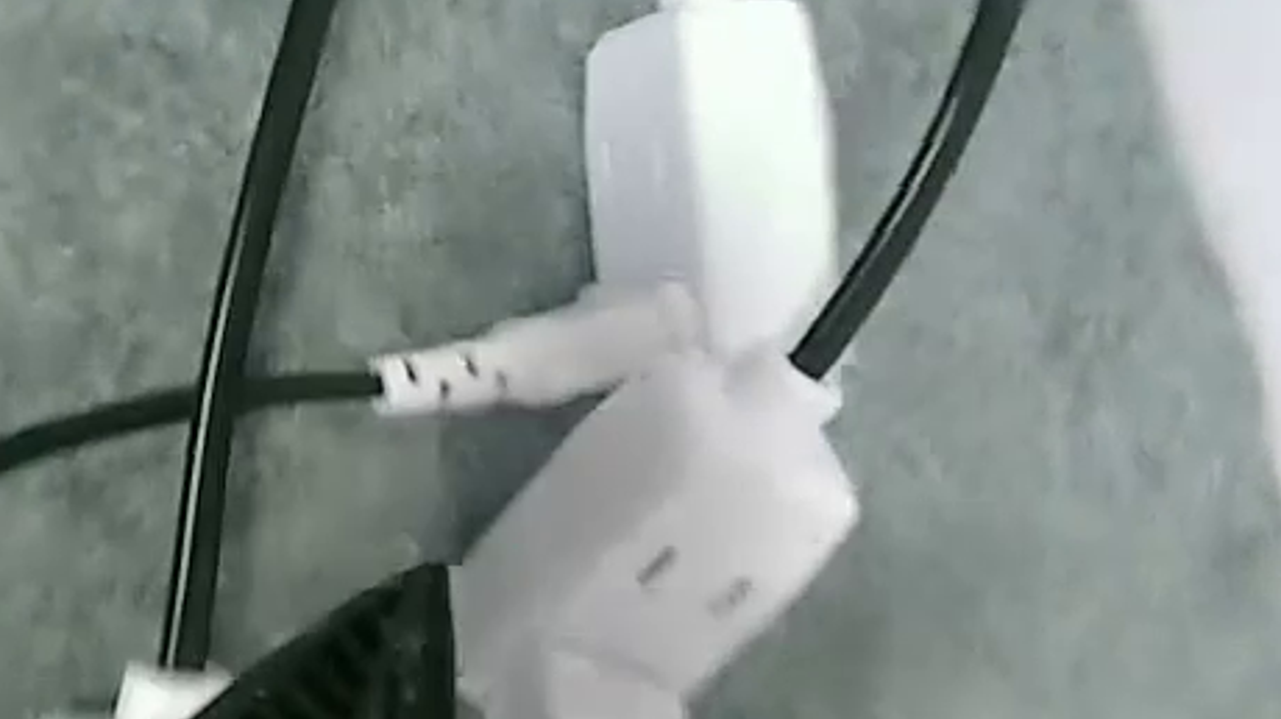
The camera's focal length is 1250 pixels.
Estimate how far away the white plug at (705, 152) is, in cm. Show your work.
Actual span: about 3.2 cm
Edges: (589, 158), (831, 146)
Apparent span = sqrt((831 - 589)^2 + (158 - 146)^2) = 242 px
Depth = focal length * actual span / apparent span = 1250 * 3.2 / 242 = 16.5 cm
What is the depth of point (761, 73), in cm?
15.3
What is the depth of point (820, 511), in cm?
13.9
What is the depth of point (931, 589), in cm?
21.8
